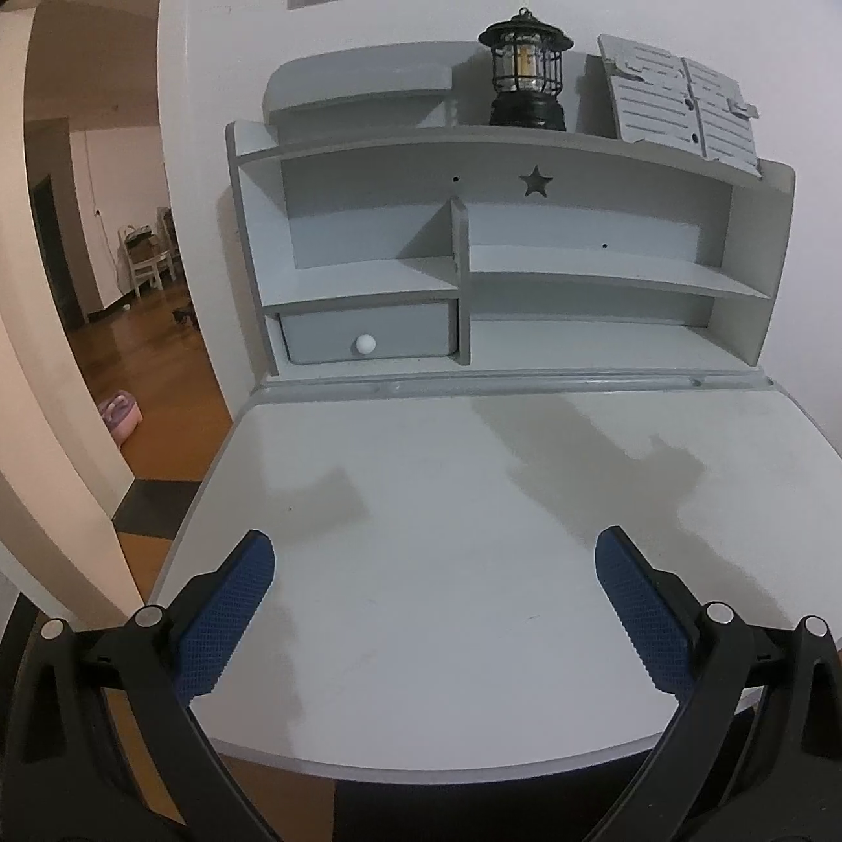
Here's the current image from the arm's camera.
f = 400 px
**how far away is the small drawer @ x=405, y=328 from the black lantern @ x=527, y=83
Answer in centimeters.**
About 35 cm

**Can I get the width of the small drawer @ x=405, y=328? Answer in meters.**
About 0.07 m

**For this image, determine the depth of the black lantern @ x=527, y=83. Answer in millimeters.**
About 323 mm

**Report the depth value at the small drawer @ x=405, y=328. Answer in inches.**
About 19 in

